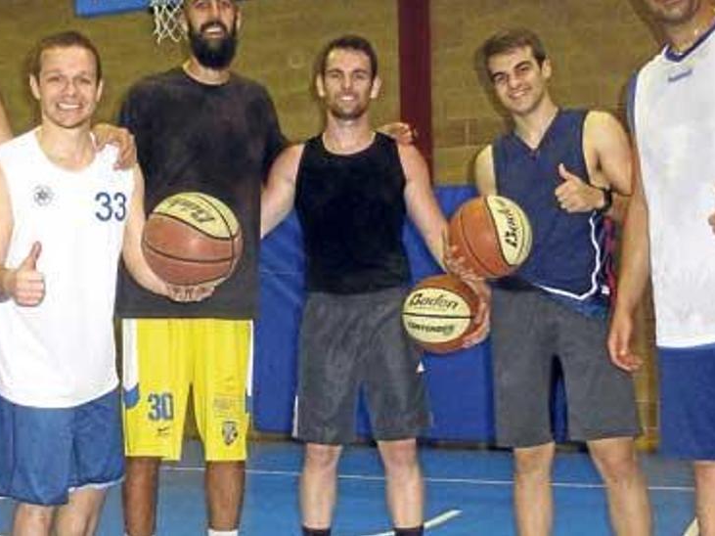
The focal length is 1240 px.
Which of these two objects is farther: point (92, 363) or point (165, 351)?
point (165, 351)

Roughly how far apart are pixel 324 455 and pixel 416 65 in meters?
6.21

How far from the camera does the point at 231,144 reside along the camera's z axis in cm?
491

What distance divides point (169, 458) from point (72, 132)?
136 centimetres

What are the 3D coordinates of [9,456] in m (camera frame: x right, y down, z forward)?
(-1.11, 0.60, 3.87)

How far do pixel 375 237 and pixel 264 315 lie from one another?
15.7 ft

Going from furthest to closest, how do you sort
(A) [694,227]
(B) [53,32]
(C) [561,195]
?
(B) [53,32], (C) [561,195], (A) [694,227]

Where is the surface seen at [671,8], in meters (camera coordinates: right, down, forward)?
(0.94, -0.78, 3.79)

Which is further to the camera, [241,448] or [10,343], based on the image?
[241,448]

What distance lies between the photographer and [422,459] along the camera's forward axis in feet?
31.1

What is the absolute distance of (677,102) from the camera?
389cm

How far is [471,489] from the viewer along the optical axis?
7.90 m

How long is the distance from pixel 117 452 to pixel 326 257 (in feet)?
4.32

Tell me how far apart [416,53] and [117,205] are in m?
6.76

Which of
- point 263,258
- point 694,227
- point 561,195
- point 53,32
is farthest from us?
point 53,32

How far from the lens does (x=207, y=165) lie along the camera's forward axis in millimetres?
4868

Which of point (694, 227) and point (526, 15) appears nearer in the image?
point (694, 227)

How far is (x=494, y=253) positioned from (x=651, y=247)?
64 centimetres

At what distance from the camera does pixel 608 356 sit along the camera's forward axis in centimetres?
453

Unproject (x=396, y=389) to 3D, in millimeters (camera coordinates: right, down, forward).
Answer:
(151, 474, 4840)

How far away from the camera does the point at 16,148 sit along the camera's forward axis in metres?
4.01

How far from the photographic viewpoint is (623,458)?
454 cm

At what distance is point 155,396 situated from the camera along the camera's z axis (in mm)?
4679
